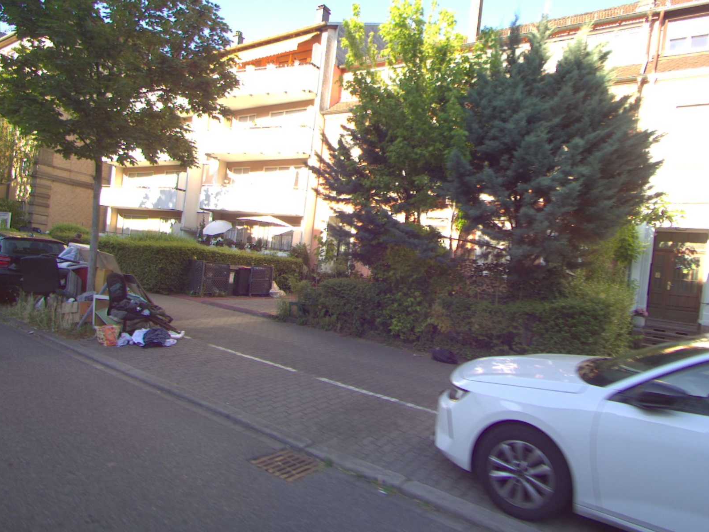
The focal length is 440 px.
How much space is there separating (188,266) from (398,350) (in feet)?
29.0

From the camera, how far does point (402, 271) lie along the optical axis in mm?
8889

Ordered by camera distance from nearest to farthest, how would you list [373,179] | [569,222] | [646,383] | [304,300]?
[646,383] < [569,222] < [373,179] < [304,300]

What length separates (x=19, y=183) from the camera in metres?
33.3

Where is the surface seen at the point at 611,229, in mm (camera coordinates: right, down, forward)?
(4196, -576, 6916)

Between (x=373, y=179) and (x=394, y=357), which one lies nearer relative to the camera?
(x=394, y=357)

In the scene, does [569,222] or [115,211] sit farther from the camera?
[115,211]

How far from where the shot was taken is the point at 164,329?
7.63 metres

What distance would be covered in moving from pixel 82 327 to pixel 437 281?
248 inches

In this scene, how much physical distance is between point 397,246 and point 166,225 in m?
22.5

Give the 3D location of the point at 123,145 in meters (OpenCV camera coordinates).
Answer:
(-3.95, -1.98, 7.80)

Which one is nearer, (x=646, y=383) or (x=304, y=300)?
(x=646, y=383)

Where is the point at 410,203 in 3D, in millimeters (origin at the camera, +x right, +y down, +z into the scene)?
(1136, -1197, 8756)

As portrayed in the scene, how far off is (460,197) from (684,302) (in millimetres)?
10279

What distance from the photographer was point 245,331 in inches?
366

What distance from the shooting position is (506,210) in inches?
286

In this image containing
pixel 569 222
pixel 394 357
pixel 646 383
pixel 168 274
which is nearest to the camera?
pixel 646 383

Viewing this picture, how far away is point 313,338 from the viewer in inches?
367

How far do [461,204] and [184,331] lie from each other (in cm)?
568

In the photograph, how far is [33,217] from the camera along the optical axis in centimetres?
3146

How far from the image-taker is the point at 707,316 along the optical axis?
1182 centimetres

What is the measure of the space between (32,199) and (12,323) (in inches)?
1158

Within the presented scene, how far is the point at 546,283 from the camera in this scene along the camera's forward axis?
25.6 feet
